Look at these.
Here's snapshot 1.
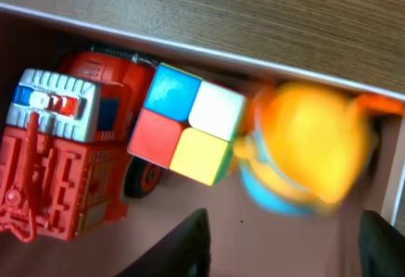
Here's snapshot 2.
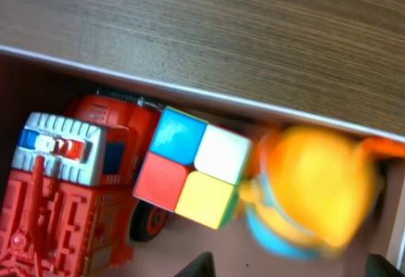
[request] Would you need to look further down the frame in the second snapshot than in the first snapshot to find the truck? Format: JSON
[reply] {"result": "yes"}
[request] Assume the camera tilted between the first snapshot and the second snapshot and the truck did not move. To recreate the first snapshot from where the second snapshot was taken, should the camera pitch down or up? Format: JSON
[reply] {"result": "down"}
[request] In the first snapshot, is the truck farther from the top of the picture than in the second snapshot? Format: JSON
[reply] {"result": "no"}
